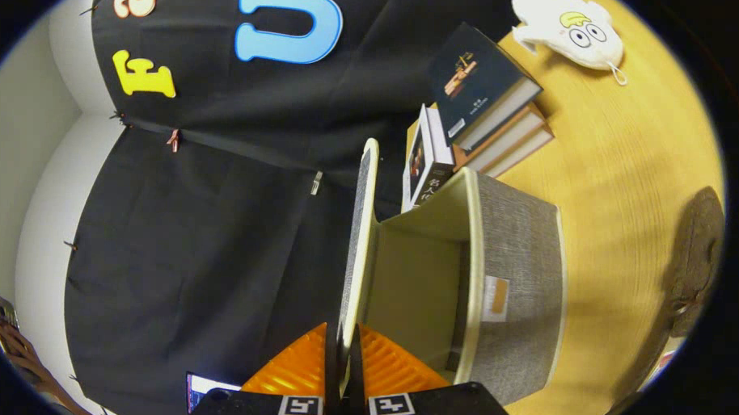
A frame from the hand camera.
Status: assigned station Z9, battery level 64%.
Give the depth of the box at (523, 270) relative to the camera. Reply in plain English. It's 19.7 cm away.
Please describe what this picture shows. A gripper with orange fingers holds the lid of a grey storage box on a wooden surface, with books and a white toy nearby and a black backdrop bearing colourful letters behind them.
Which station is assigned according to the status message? The assigned station is Z9.
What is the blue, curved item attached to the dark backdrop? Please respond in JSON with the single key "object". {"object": "letter U"}
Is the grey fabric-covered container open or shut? The container is open.
